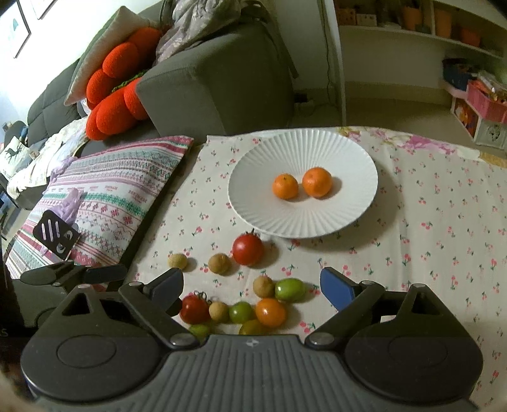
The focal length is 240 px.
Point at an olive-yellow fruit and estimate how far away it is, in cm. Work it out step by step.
Location: (219, 263)
Edges: (211, 271), (227, 256)
Apparent size = sqrt((227 - 211)**2 + (271 - 256)**2) = 22 px
Actual size ~ 2.8 cm
Distance from the camera = focal length * actual size / apparent size = 240 * 2.8 / 22 = 30.5 cm
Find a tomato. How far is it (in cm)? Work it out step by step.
Location: (247, 246)
Edges: (240, 235), (255, 264)
Apparent size = sqrt((255 - 240)**2 + (264 - 235)**2) = 33 px
Actual size ~ 4.0 cm
Distance from the camera = focal length * actual size / apparent size = 240 * 4.0 / 33 = 29.1 cm
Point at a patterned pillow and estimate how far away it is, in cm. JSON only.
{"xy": [120, 181], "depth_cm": 39.8}
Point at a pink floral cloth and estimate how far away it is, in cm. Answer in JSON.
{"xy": [433, 226], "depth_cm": 25.6}
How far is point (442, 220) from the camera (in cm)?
25.6
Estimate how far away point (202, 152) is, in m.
0.469
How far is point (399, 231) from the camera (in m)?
0.270
